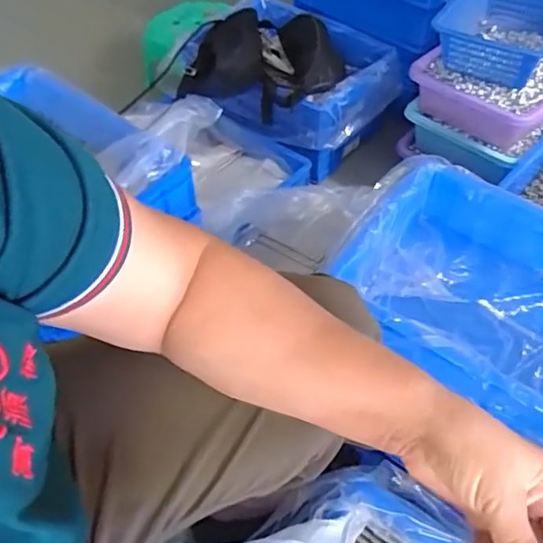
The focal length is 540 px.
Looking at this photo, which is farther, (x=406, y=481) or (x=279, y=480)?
(x=406, y=481)

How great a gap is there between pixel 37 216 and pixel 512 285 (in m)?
0.699

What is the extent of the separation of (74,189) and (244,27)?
102.8cm

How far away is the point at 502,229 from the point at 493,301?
0.129m

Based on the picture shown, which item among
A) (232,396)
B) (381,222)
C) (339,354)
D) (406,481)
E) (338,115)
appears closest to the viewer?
(339,354)

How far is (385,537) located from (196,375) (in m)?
0.384

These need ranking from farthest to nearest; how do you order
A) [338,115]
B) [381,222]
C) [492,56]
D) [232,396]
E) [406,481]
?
[338,115] > [492,56] > [381,222] > [406,481] > [232,396]

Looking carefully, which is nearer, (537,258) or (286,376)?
(286,376)

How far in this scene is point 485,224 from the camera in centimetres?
83.0

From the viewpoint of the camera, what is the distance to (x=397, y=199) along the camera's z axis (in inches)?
30.30

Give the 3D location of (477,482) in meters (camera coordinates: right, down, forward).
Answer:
(0.116, 0.120, 0.288)

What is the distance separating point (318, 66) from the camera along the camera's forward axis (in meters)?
1.151

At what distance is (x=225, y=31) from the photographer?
118.0 cm

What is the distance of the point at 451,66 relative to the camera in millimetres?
1068

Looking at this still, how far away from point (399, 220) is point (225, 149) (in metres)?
0.589

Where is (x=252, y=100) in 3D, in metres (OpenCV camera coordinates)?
(-0.037, -0.383, 1.260)

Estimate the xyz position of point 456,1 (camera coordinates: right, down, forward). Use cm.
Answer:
(41.6, -60.7, 119.0)

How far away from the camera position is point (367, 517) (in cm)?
63.5

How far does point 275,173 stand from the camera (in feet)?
3.995

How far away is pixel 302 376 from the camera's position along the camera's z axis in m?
0.350

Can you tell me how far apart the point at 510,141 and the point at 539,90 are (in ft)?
0.357

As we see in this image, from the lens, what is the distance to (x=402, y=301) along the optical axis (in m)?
0.786

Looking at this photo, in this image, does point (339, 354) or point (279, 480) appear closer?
point (339, 354)
